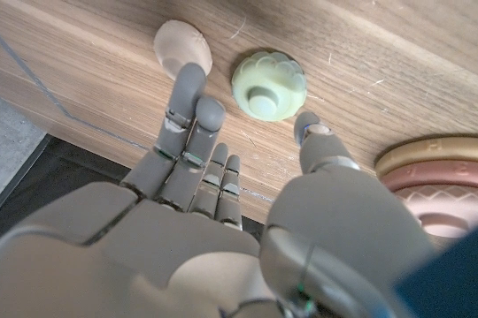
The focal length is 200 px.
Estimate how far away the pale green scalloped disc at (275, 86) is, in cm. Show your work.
Actual span ≈ 6.1 cm
Endpoints: (231, 86), (306, 86)
Span in the image = 306 - 231 = 75 px
Distance from the camera = focal length · actual span / span in the image = 200 · 6.1 / 75 = 16.3 cm
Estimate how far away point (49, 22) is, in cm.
21.1
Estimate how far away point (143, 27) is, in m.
0.175
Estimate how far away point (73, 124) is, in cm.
47.5
